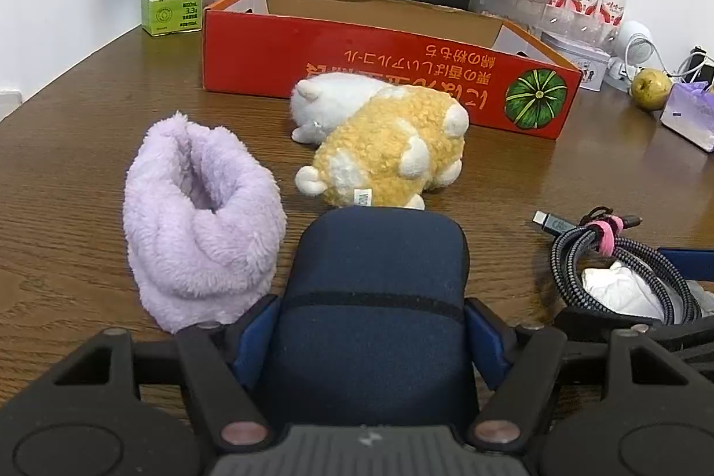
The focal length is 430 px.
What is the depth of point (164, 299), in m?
0.134
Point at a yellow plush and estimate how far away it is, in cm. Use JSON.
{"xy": [392, 157], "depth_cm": 19.8}
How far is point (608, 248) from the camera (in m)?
0.214
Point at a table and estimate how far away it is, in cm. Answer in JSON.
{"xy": [56, 220], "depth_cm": 18.6}
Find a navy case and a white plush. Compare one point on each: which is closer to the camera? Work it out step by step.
Navy case: pixel (374, 290), depth ~ 13.7 cm
White plush: pixel (328, 99), depth ~ 25.7 cm
Comparison: 13.7 < 25.7
Closer to the camera: navy case
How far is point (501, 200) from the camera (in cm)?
27.2
